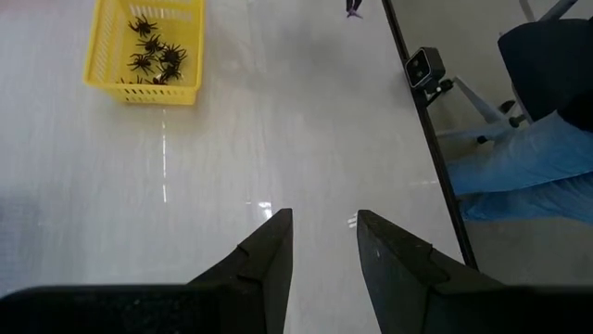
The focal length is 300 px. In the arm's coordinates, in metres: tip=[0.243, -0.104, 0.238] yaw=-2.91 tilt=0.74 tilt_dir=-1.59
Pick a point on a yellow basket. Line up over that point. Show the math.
Yellow basket: pixel (178, 14)
Spot straight below the gripper: (260, 264)
Error right in the image ≈ -0.126 m
Error up in the image ≈ 0.308 m
Image right, in the arm's axes = (cos(yaw), sin(yaw)) = (cos(-2.91), sin(-2.91)) = (-0.973, -0.230)
Image up, in the arm's axes = (-sin(yaw), cos(yaw)) = (0.230, -0.973)
Move = error right · image right + error up · image up = -0.126 · (-0.973, -0.230) + 0.308 · (0.230, -0.973) = (0.193, -0.271) m
New position = tip + move = (0.243, -0.104) + (0.193, -0.271) = (0.436, -0.375) m
Length of the move = √(0.193² + (-0.271)²) = 0.333 m
Already lined up (within 0.02 m)? 0.333 ≥ 0.02, so no
